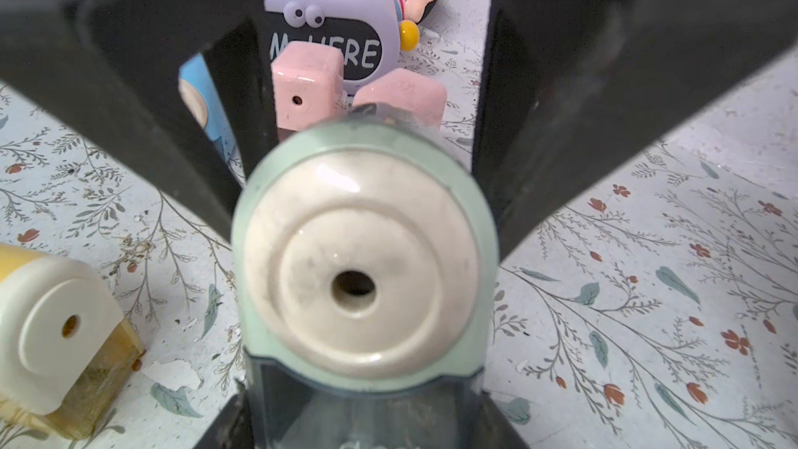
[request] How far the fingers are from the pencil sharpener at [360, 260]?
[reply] ~5 cm.
